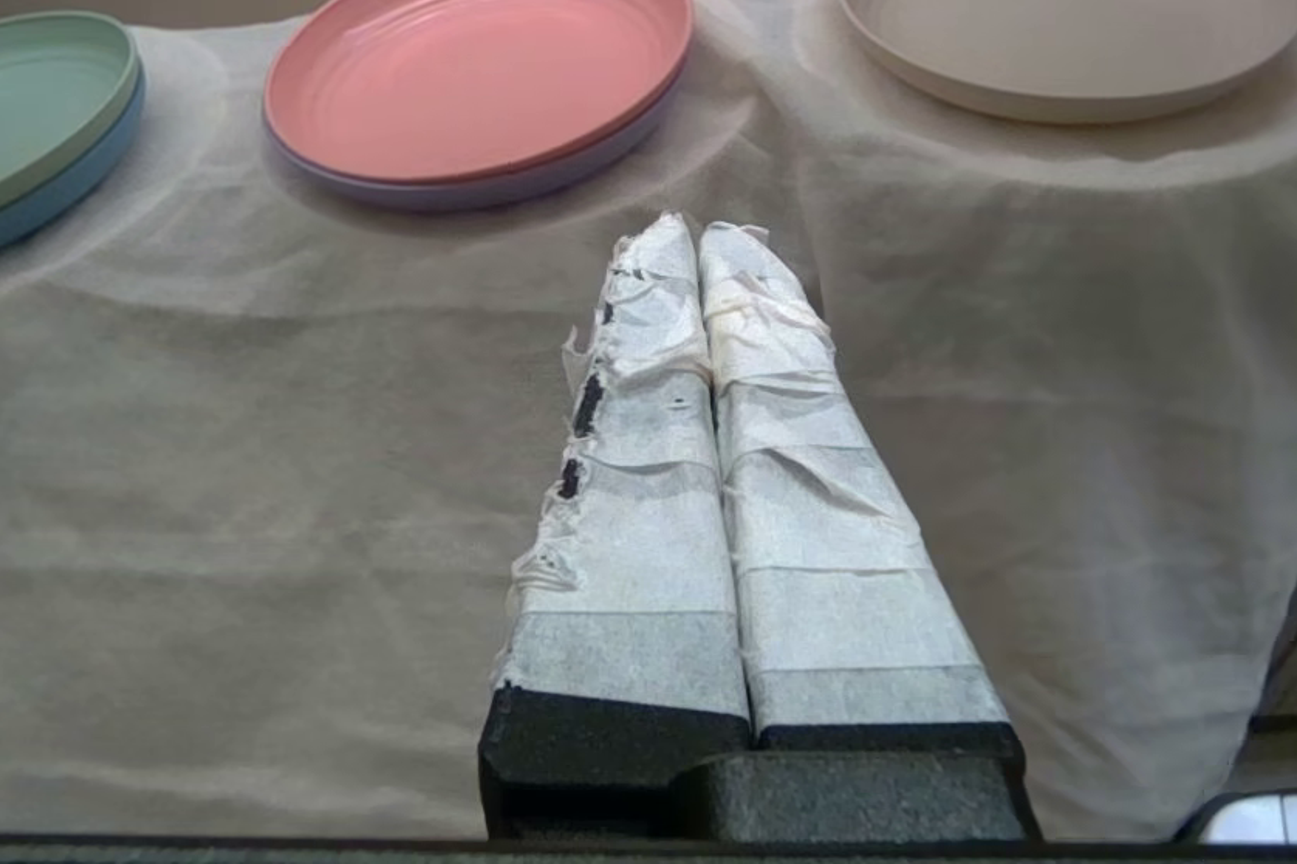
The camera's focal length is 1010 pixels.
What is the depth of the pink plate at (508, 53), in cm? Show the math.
Real size ~ 19.7 cm
Endpoints: (264, 99), (690, 20)
Apparent size = sqrt((690 - 264)**2 + (99 - 20)**2) = 433 px
Distance = focal length * real size / apparent size = 1010 * 19.7 / 433 = 46.0 cm
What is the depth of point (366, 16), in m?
0.512
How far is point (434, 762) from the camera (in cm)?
34.7
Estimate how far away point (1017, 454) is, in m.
0.414
